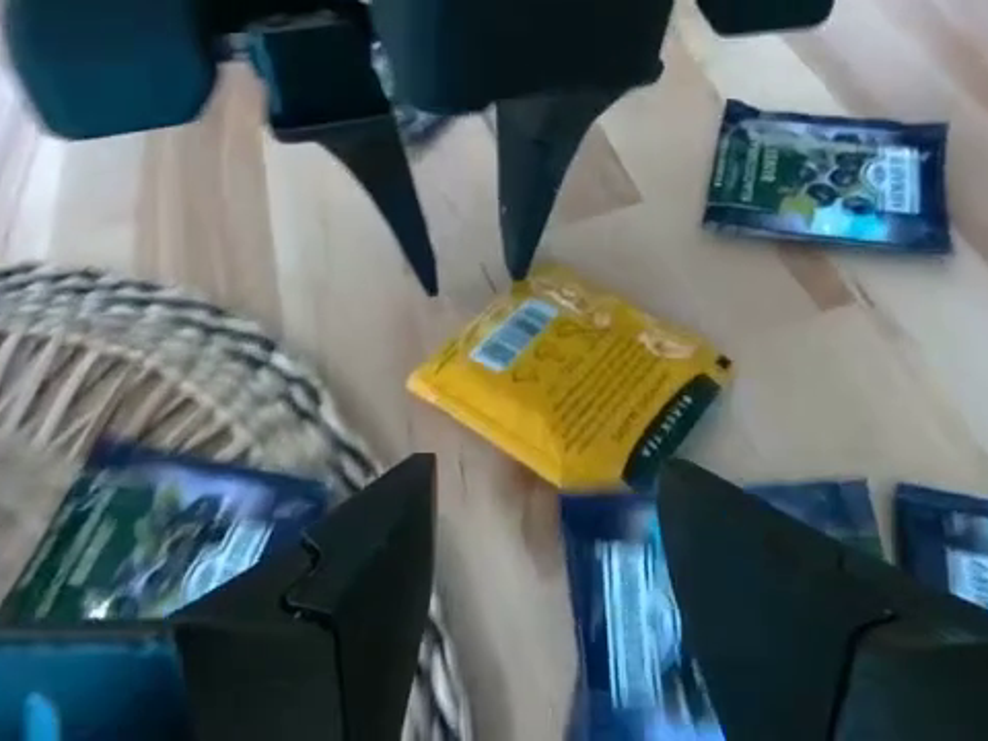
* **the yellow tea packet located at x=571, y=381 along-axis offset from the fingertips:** 3.0 inches
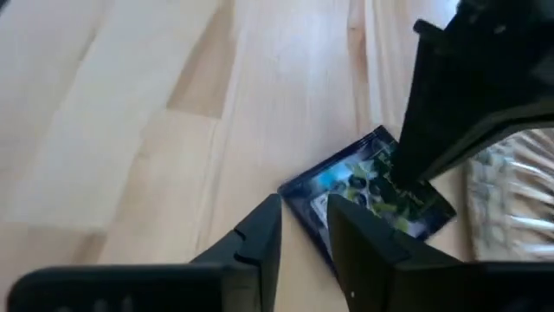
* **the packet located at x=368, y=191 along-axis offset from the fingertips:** 1.3 inches
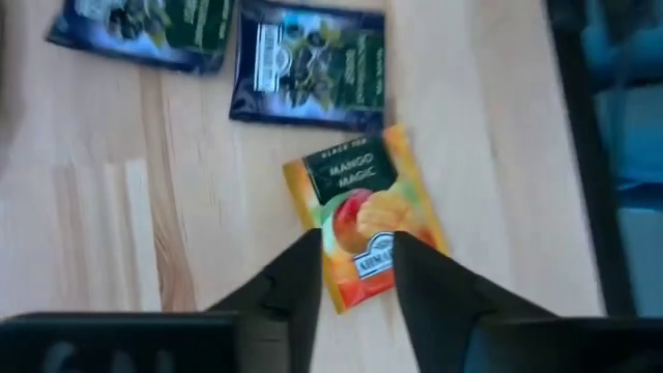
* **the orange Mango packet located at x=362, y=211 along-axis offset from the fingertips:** 2.0 inches
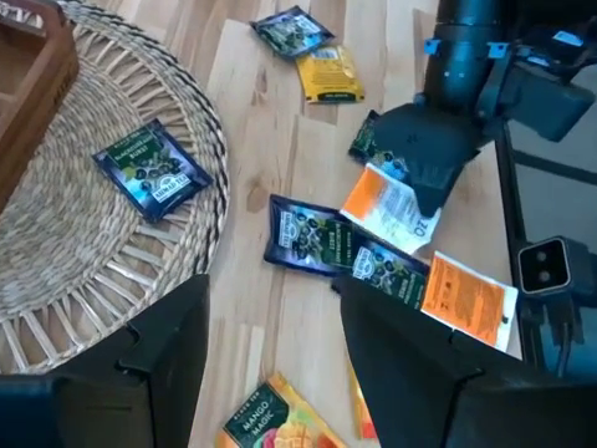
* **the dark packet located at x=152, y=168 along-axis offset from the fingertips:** 8.9 inches
